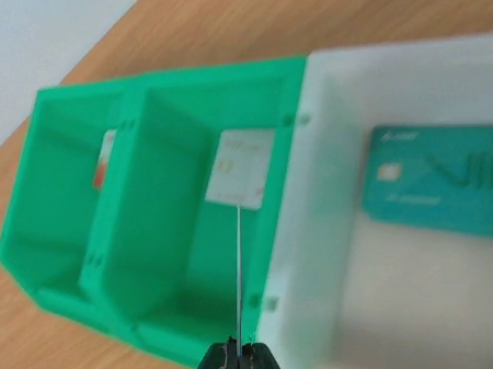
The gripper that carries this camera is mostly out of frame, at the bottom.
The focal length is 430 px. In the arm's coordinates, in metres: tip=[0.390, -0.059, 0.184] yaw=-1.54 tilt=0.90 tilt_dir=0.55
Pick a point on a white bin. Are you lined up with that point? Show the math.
White bin: pixel (437, 345)
Spot straight below the gripper: (404, 353)
Error right in the picture ≈ 0.017 m
Error up in the picture ≈ 0.003 m
Picture right, in the arm's axes = (cos(yaw), sin(yaw)) = (cos(-1.54), sin(-1.54)) = (0.031, -1.000)
Picture up, in the arm's axes = (-sin(yaw), cos(yaw)) = (1.000, 0.031)
Move = error right × picture right + error up × picture up = 0.017 × (0.031, -1.000) + 0.003 × (1.000, 0.031) = (0.004, -0.017) m
Goal = tip + move = (0.390, -0.059) + (0.004, -0.017) = (0.394, -0.076) m
Distance to move = √(0.004² + (-0.017)²) = 0.017 m
Lined up (within 0.02 m)? 0.017 < 0.02, so yes
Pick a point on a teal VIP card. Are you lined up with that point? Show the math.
Teal VIP card: pixel (466, 179)
Spot straight below the gripper: (404, 353)
Error right in the picture ≈ 0.043 m
Error up in the picture ≈ 0.087 m
Picture right, in the arm's axes = (cos(yaw), sin(yaw)) = (cos(-1.54), sin(-1.54)) = (0.031, -1.000)
Picture up, in the arm's axes = (-sin(yaw), cos(yaw)) = (1.000, 0.031)
Move = error right × picture right + error up × picture up = 0.043 × (0.031, -1.000) + 0.087 × (1.000, 0.031) = (0.088, -0.040) m
Goal = tip + move = (0.390, -0.059) + (0.088, -0.040) = (0.478, -0.099) m
Distance to move = √(0.088² + (-0.040)²) = 0.097 m
Lined up (within 0.02 m)? 0.097 ≥ 0.02, so no
